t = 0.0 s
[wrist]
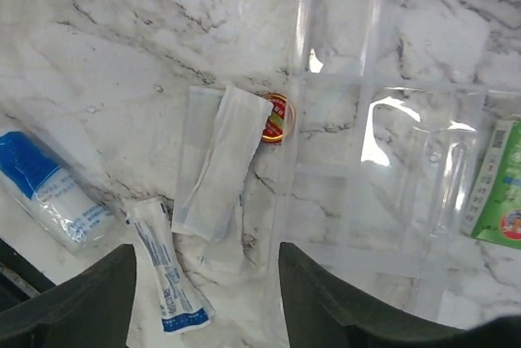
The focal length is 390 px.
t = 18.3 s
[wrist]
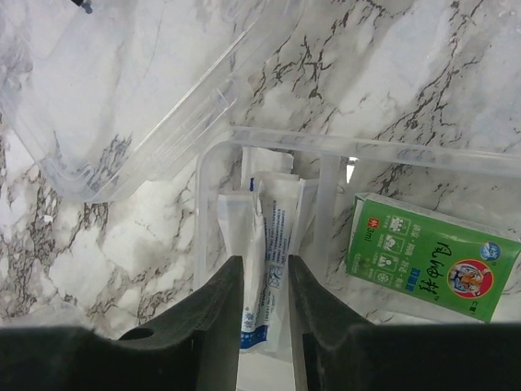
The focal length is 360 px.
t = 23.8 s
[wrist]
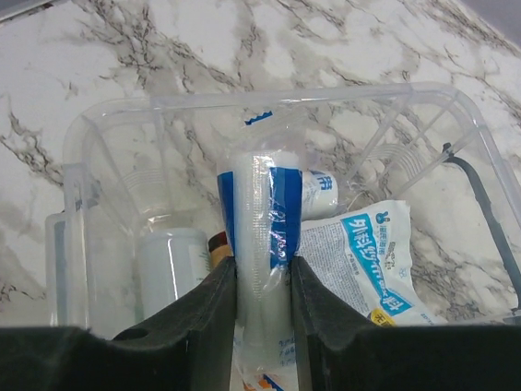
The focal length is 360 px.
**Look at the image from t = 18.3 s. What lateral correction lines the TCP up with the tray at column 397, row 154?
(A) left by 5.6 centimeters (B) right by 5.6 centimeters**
B

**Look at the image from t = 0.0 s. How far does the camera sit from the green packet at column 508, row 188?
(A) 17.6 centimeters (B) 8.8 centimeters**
A

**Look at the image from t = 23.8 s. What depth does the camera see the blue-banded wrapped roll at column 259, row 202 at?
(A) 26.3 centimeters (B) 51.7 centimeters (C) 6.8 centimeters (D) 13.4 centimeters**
D

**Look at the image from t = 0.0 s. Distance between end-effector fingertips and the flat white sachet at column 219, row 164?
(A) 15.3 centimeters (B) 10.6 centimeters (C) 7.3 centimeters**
C

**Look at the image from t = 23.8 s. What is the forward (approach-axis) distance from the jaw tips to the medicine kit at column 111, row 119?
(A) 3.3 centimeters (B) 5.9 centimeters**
B

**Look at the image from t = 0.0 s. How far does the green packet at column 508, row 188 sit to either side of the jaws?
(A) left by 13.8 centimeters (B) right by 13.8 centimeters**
B

